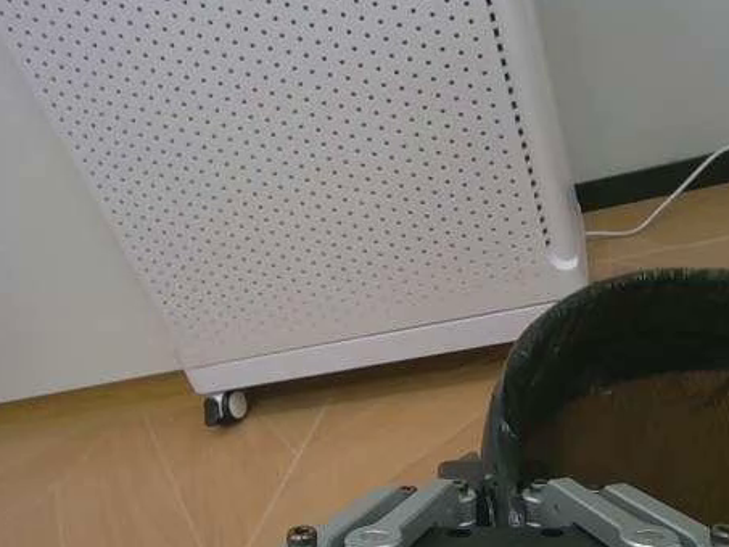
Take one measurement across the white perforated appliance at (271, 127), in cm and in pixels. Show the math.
True span ≈ 55.1 cm
Edge pixels: (77, 164), (545, 77)
Apparent span = √((545 - 77)² + (164 - 77)²) = 476 px
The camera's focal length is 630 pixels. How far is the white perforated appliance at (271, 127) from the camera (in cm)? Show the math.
Depth = focal length · true span / apparent span = 630 · 55.1 / 476 = 72.9 cm
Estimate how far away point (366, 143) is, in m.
0.677
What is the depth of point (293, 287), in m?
0.783
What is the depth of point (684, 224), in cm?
106.5
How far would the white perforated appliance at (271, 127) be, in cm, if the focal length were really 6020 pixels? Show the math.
Depth = focal length · true span / apparent span = 6020 · 55.1 / 476 = 696.9 cm
